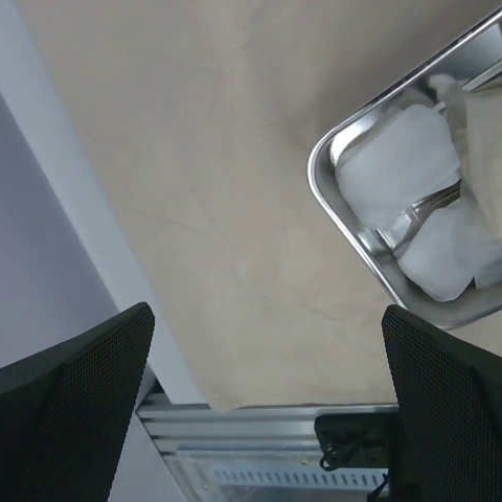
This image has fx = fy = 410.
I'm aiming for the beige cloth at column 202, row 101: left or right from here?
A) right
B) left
B
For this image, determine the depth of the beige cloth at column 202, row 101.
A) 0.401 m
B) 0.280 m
B
